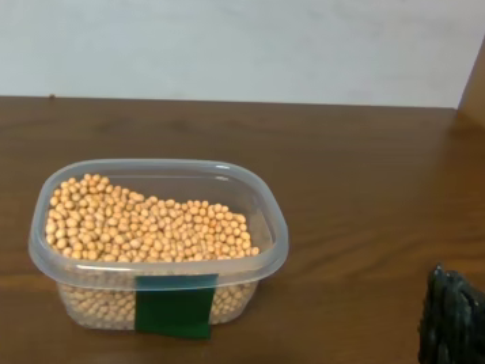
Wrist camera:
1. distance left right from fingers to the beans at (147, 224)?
3.2 centimetres to the left
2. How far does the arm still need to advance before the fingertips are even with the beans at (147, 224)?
18.4 centimetres
